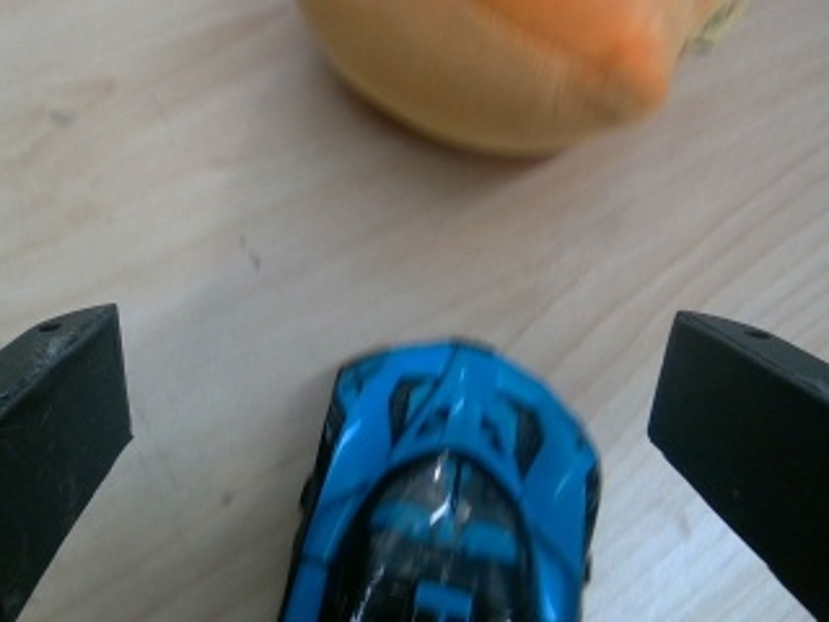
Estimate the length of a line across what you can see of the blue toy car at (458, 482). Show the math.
Physical span ≈ 6.7 cm
Edges: (306, 482), (597, 482)
Span in pixels = 597 − 306 = 291 px
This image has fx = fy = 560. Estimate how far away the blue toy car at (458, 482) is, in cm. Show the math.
Distance from the camera = focal length × physical span / span in pixels = 560 × 6.7 / 291 = 12.9 cm
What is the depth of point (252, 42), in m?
0.21
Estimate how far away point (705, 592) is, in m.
0.14
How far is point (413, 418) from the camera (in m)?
0.13
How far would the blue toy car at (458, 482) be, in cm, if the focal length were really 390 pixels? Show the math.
Distance from the camera = focal length × physical span / span in pixels = 390 × 6.7 / 291 = 9.0 cm
